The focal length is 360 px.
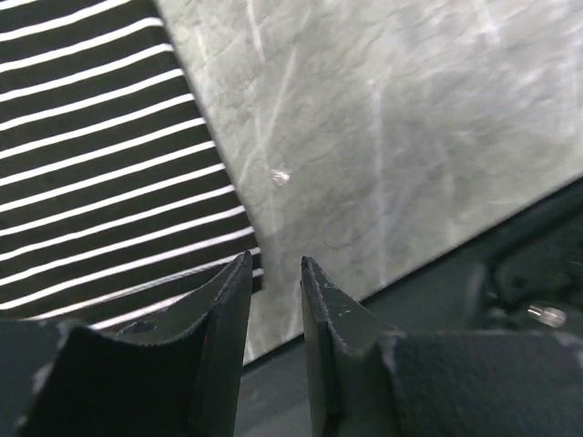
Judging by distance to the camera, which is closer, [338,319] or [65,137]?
[338,319]

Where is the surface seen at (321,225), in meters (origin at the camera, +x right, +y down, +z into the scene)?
(0.014, 0.002, 0.167)

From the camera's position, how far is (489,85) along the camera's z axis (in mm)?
165

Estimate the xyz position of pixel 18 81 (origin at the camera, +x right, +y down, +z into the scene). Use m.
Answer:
(-0.105, -0.054, 0.136)

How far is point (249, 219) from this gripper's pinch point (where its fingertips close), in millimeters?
25

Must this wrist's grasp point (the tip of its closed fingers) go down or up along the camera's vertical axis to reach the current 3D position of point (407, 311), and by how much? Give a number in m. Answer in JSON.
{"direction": "down", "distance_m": 0.029}

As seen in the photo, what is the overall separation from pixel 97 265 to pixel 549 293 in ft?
0.729

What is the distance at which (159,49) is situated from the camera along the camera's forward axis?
141 millimetres

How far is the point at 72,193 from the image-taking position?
14.7cm

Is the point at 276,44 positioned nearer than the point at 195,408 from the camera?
No

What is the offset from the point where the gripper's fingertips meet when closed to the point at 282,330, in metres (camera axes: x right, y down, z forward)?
(0.002, 0.037, 0.027)

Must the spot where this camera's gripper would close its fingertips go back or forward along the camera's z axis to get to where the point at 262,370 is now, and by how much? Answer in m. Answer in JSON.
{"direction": "forward", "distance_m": 0.029}

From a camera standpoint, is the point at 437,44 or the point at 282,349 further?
the point at 282,349

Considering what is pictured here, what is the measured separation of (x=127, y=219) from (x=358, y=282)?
11.1 cm

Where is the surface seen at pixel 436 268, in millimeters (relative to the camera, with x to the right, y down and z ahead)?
(75, 24, 181)

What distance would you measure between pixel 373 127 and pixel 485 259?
0.301ft

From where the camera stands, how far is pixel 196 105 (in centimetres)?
14.7

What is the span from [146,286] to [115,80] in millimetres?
88

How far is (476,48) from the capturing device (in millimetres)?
160

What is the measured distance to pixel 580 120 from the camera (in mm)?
176

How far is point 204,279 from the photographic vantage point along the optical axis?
16.4 cm

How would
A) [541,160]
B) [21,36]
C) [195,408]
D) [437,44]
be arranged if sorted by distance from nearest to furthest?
[195,408] → [21,36] → [437,44] → [541,160]

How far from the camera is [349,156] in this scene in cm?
16.2

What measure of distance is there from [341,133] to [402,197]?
0.043 meters

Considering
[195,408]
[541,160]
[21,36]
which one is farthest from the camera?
[541,160]

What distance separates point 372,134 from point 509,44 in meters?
0.076

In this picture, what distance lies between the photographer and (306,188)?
162 mm
